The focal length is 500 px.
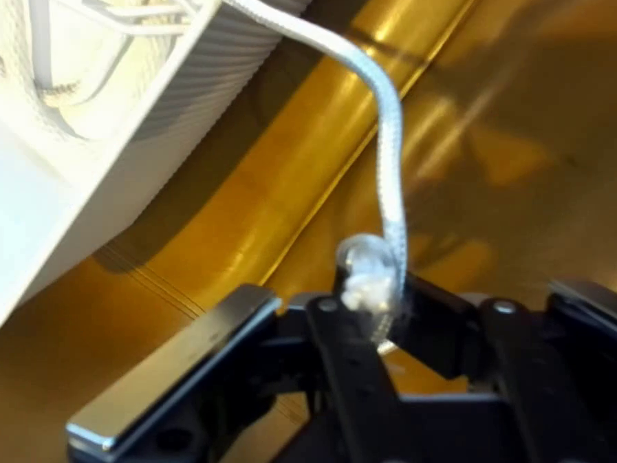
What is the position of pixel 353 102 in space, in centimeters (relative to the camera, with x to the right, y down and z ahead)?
(3.0, -8.7, 34.4)

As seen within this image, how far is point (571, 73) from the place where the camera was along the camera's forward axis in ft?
1.060

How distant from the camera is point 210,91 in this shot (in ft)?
0.916

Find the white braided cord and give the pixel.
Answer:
[391, 149]

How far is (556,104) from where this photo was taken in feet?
1.082

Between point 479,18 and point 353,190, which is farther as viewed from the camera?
point 353,190

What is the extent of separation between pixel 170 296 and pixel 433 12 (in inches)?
10.69

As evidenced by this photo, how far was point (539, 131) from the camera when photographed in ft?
1.105

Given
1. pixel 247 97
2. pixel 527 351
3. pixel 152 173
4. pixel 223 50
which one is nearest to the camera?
pixel 527 351

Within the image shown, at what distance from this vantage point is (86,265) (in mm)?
384

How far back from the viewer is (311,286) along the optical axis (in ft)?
1.299

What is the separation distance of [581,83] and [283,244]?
224mm

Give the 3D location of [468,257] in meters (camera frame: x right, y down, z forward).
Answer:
(0.114, 0.019, 0.369)

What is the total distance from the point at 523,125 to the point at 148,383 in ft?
1.016

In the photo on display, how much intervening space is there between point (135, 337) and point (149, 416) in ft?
0.941

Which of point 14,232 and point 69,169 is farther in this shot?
point 69,169

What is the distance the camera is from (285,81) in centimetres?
34.8

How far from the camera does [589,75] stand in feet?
1.057
